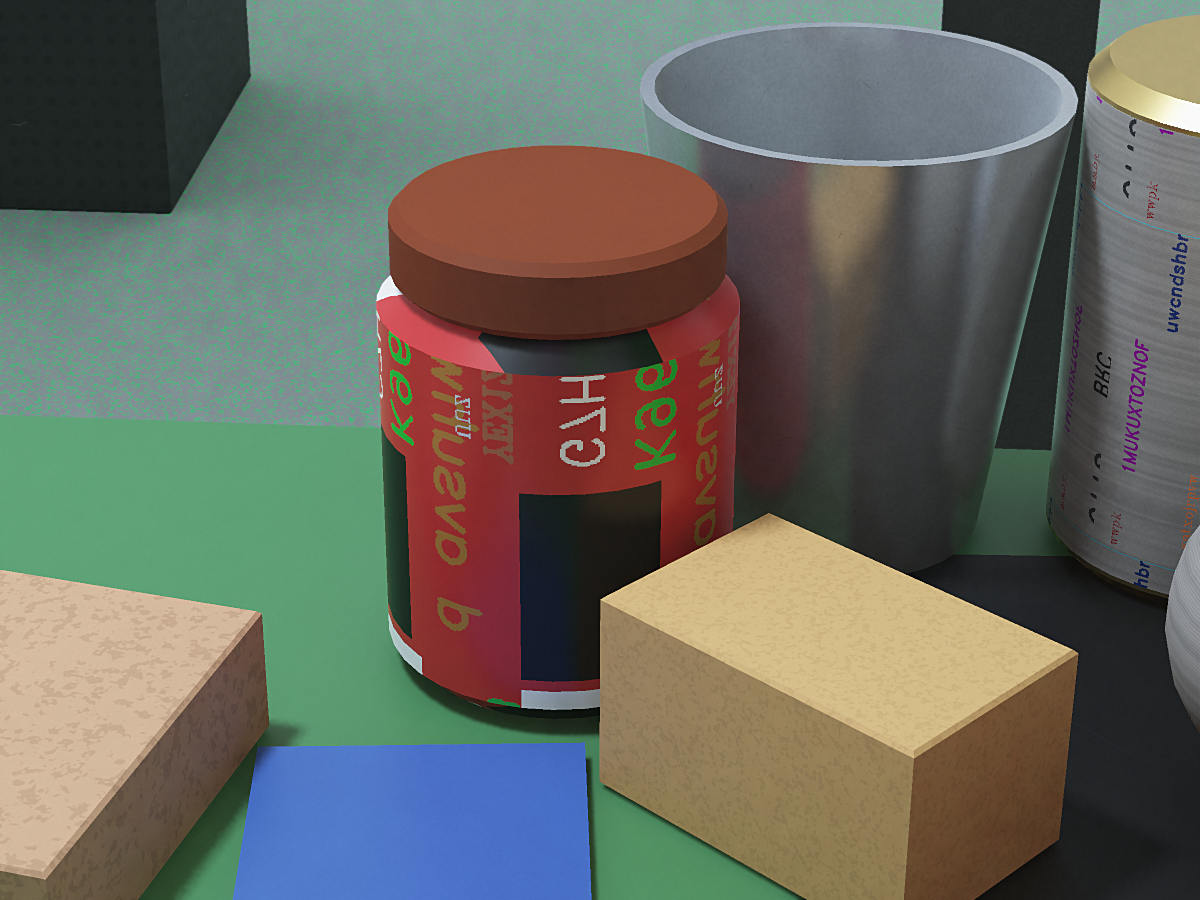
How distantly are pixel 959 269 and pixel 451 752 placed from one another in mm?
139

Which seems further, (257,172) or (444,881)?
(257,172)

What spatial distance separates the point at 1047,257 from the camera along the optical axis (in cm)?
193.8

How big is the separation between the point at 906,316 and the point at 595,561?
0.085 metres

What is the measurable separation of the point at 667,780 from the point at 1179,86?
17.0 centimetres

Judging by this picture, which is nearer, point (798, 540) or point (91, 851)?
point (91, 851)

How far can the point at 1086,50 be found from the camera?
1.862 m

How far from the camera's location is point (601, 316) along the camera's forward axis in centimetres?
45.5

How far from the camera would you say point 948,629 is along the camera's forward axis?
44.8cm

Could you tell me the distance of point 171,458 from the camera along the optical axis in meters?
0.595

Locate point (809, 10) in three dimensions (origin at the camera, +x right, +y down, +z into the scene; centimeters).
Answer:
(28.6, -60.0, 346.2)

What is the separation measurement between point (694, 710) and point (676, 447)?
0.052m

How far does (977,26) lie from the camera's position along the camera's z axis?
6.826 feet

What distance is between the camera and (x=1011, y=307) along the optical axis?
0.523 m

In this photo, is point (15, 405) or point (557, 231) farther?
point (15, 405)

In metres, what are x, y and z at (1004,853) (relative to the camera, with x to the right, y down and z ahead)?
(0.071, 0.071, 0.447)

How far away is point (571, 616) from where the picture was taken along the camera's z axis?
0.480 meters
